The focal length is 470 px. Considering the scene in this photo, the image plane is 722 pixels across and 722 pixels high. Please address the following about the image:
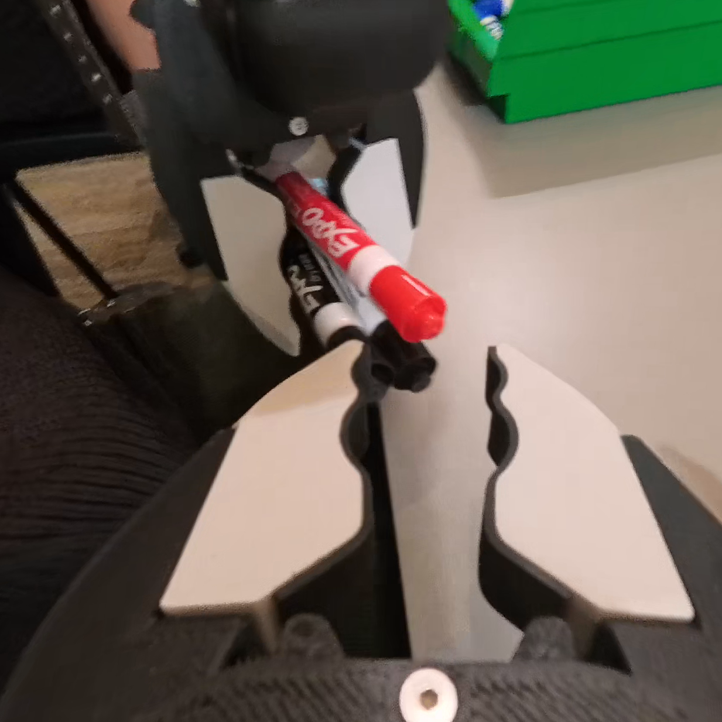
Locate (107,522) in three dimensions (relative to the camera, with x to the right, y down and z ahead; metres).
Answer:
(-0.097, 0.065, 0.203)

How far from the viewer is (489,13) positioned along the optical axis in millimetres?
441

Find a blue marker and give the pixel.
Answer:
(489, 7)

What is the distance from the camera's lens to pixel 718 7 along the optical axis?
29.8 centimetres

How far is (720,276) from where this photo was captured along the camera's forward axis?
0.248 meters

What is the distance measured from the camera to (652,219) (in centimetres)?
28.1

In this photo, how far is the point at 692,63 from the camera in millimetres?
331

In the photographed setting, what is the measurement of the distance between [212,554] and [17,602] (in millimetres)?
151

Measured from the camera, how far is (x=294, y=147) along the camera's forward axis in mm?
199

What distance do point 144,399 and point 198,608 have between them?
225 mm

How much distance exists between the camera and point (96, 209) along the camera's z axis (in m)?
1.600

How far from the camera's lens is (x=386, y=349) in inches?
6.69

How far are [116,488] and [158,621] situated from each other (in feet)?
0.544

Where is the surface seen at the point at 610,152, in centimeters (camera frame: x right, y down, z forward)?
(18.5, -15.1, 32.4)
